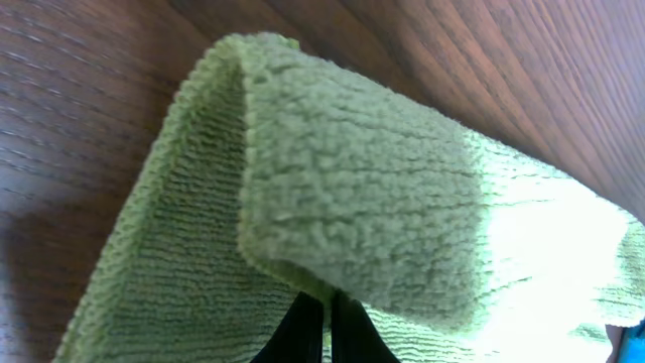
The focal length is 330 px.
sensor-to-point at 431,284 distance: 9.3 cm
camera-nearest of the point at 47,61 and the point at 454,169: the point at 47,61
the point at 334,49 → the point at 356,19 length: 1.2 cm
